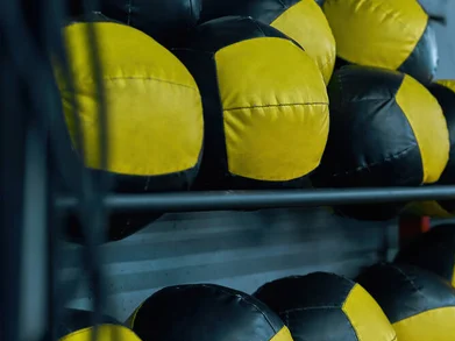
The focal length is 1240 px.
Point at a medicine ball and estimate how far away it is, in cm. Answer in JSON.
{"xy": [132, 116], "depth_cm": 208.1}
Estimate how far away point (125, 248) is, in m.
2.78
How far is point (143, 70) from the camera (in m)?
2.11
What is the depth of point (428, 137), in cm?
274.1
